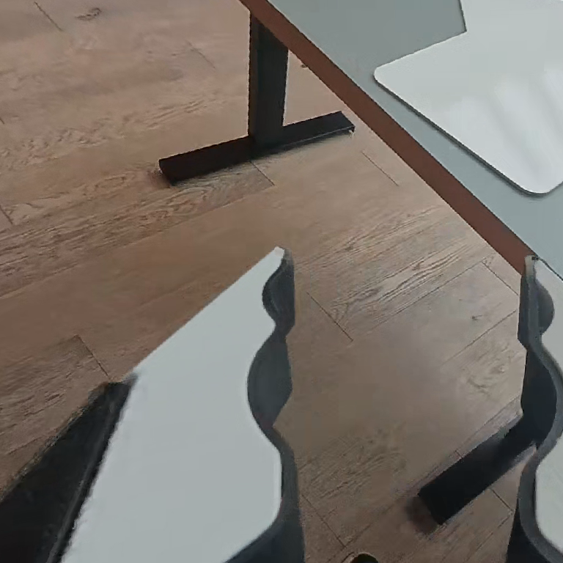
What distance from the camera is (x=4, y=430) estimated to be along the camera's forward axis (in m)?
1.165

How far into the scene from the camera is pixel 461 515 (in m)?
1.069

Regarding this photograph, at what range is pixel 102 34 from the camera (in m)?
1.983

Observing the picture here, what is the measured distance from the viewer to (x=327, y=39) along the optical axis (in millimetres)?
667

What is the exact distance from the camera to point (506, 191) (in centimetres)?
53.3

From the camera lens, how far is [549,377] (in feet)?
0.292

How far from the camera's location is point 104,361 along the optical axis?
1.264m

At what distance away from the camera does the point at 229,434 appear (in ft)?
0.285

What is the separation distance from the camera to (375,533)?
1.049m
